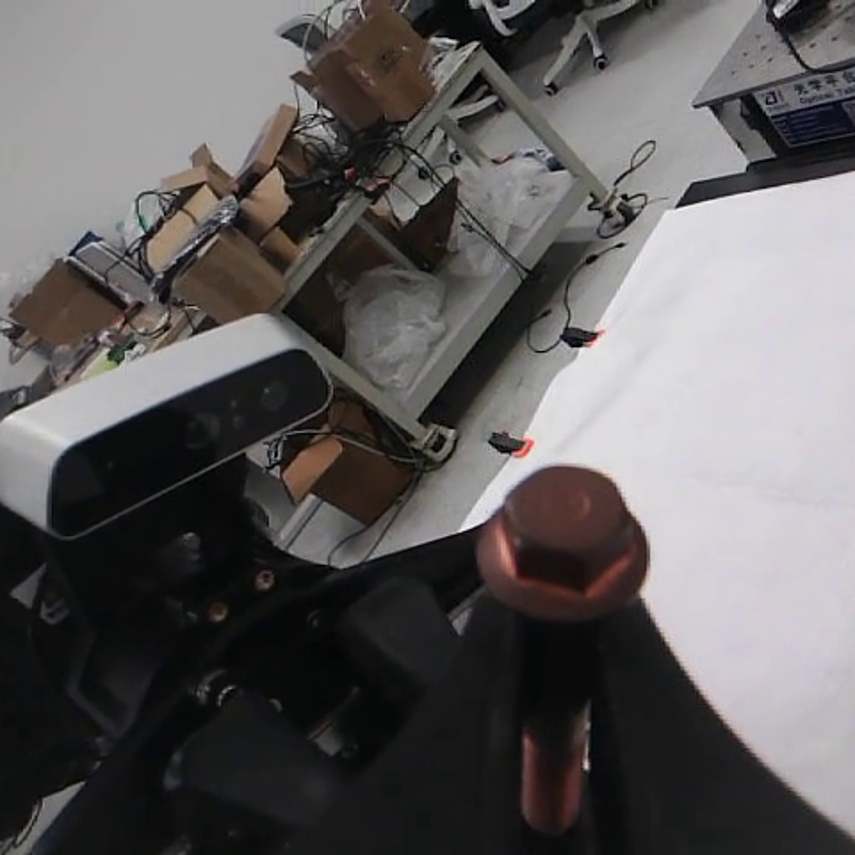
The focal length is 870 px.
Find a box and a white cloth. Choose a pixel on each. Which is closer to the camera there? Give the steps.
Box: at (65, 307), depth ≈ 334.6 cm
White cloth: at (843, 392), depth ≈ 56.7 cm
Comparison: 56.7 < 334.6
Answer: white cloth
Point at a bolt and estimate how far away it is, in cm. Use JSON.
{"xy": [563, 551], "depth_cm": 8.6}
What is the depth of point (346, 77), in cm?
252.7
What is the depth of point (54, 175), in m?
3.613
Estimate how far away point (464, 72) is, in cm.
260.5
